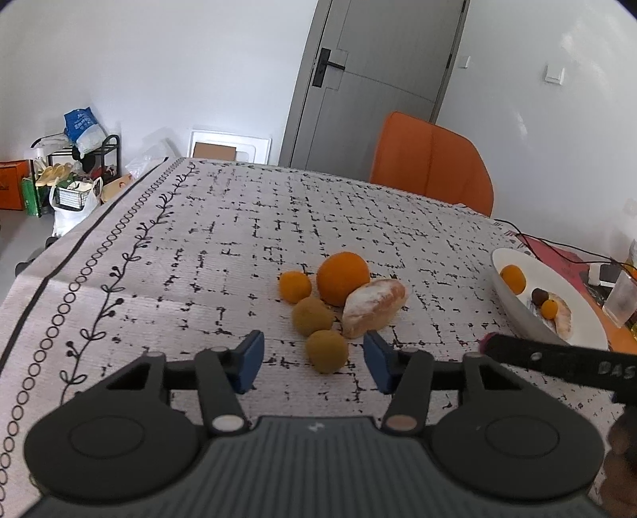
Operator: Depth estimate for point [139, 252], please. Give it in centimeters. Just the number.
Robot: 22.2
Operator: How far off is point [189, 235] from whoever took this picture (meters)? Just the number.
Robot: 0.261
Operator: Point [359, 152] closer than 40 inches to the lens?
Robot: No
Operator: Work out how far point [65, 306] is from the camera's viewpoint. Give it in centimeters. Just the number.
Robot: 15.3
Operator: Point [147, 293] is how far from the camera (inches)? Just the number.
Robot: 7.4
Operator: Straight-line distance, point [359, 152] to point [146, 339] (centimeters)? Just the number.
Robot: 172.3
